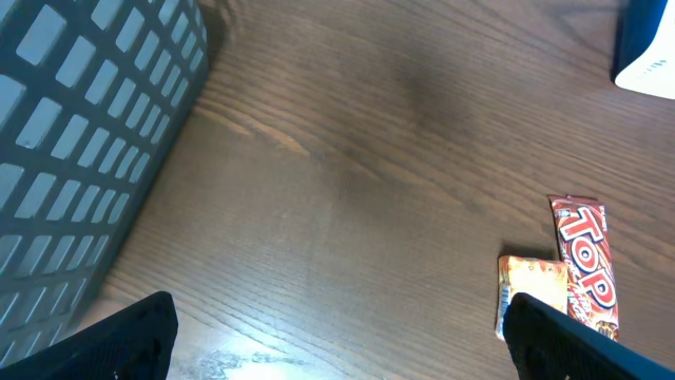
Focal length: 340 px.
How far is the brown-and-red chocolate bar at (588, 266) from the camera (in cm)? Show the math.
True span ≈ 4.2 cm
Edges: (568, 270), (611, 263)
Apparent span = √((611 - 568)² + (270 - 263)²) = 44 px
Depth = focal length × true span / apparent span = 340 × 4.2 / 44 = 32.5 cm
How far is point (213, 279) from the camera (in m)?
0.321
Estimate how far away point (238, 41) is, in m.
0.364
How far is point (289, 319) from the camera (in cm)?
31.7
